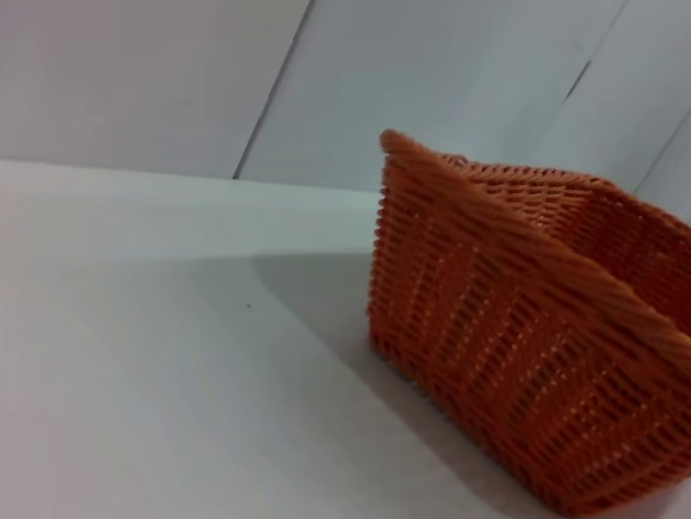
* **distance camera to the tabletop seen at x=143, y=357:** 26.7 centimeters
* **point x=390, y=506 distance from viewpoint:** 25.5 centimeters
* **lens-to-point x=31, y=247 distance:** 29.8 centimeters
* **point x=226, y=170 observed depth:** 46.1 centimeters
